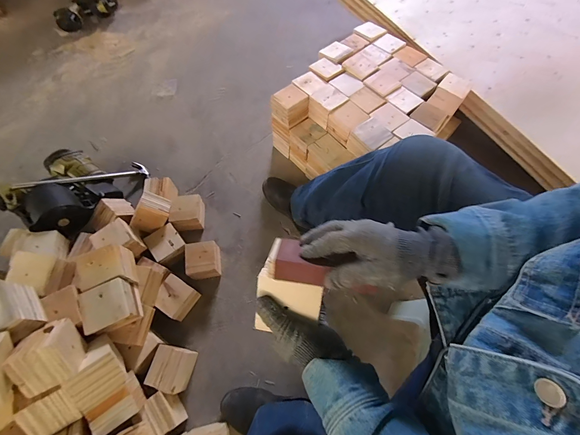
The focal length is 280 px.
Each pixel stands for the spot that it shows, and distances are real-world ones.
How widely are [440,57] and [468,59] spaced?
0.340 ft

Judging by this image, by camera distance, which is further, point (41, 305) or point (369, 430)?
point (41, 305)

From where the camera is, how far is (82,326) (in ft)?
2.071

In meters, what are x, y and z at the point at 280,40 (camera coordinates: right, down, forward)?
(-0.049, -0.904, 1.436)

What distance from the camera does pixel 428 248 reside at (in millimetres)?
337

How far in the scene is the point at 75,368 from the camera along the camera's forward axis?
0.567 m

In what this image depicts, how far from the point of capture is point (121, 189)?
3.377ft

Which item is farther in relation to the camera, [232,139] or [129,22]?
[129,22]

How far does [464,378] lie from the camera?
0.228 m

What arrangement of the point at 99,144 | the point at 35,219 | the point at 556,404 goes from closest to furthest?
the point at 556,404
the point at 35,219
the point at 99,144

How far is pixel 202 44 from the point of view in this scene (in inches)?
58.55

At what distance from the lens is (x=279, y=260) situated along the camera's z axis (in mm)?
377

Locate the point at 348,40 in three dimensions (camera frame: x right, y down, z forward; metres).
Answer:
(0.220, -0.664, 1.058)

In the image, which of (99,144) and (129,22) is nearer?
(99,144)

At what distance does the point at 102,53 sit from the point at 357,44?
4.180 ft

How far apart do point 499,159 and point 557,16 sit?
798mm

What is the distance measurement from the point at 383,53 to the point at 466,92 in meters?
0.320

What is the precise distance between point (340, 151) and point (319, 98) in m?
0.184

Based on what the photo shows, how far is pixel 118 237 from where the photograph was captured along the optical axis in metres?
0.778

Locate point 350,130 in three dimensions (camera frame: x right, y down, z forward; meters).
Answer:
(0.184, -0.264, 0.860)

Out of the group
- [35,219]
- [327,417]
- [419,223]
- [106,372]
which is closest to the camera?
[327,417]

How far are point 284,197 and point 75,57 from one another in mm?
1279

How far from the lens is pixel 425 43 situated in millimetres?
1149
